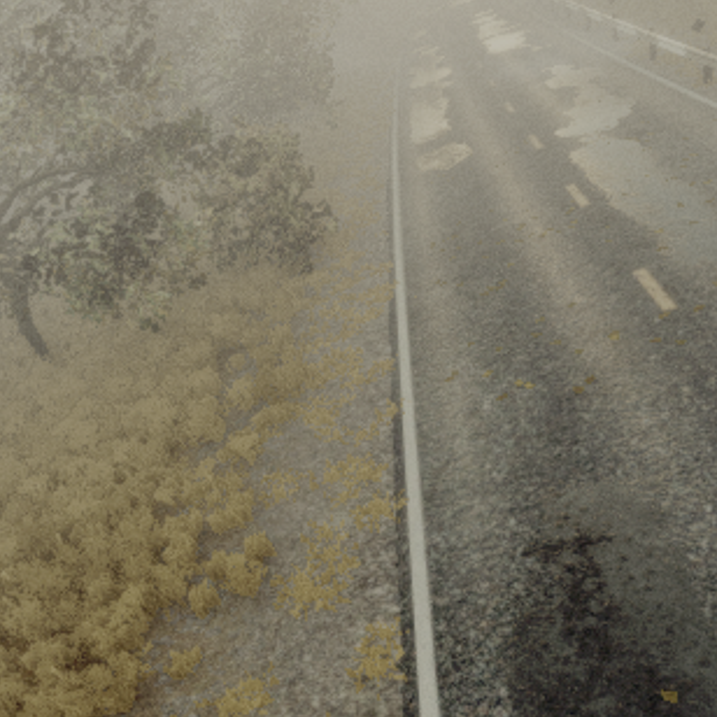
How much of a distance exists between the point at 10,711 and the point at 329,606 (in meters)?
3.96

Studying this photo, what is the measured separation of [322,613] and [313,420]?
4.26 meters

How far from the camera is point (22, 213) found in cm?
1702

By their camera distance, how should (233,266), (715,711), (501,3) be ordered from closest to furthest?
1. (715,711)
2. (233,266)
3. (501,3)

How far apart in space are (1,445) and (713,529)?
41.2 feet

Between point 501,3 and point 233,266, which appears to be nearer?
point 233,266

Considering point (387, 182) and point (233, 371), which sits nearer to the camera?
point (233, 371)

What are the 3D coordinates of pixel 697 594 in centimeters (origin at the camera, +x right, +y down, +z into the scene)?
(279, 202, 653)

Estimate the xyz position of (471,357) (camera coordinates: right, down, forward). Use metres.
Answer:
(1.59, 0.06, 11.59)

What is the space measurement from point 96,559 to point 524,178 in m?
13.4

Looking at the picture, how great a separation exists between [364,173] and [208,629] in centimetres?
1934

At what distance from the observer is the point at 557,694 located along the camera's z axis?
5.98m

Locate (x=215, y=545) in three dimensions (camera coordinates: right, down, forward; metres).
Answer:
(-1.91, 2.48, 9.40)

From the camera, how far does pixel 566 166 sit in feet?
59.7

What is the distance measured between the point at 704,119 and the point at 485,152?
17.2 ft

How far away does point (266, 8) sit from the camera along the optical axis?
29785 mm

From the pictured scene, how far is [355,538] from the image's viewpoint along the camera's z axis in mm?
8783

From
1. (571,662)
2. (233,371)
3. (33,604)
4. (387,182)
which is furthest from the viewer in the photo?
(387,182)

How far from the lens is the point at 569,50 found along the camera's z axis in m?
31.1

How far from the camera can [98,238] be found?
14645mm

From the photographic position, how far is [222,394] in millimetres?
13661

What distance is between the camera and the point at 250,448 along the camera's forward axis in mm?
11372

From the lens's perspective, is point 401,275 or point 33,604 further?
point 401,275
